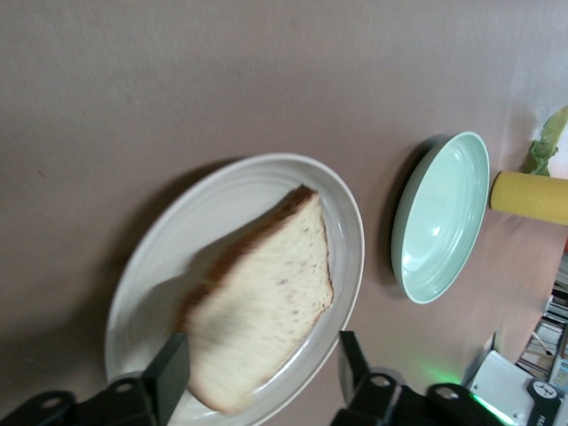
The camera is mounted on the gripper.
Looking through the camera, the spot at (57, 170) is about 156 mm away.
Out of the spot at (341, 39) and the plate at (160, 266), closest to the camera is the plate at (160, 266).
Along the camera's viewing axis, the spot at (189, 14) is 173 mm out.
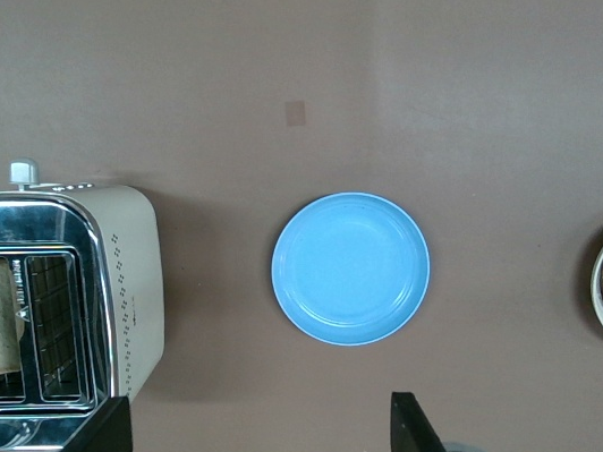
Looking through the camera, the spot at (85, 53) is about 524 mm away.
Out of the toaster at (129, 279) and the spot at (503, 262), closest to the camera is the toaster at (129, 279).
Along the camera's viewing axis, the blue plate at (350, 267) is 566 mm out.
